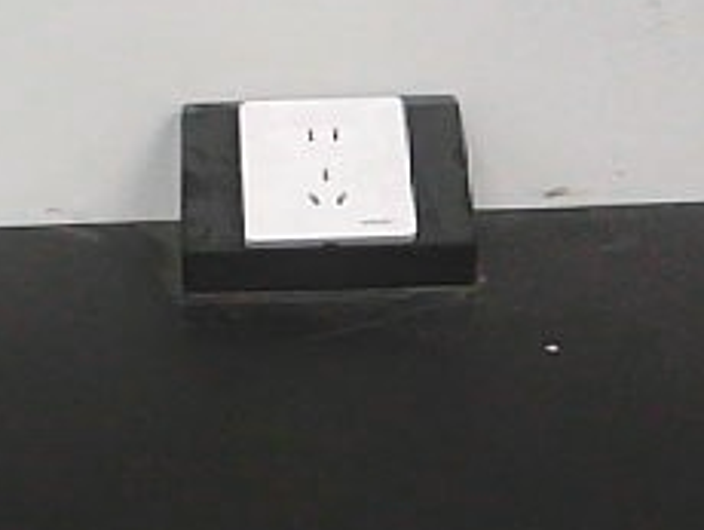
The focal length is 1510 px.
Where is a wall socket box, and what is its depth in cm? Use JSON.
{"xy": [304, 194], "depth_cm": 76.4}
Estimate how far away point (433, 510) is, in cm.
59.8
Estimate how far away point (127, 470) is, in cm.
62.8
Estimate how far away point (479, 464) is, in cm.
62.4
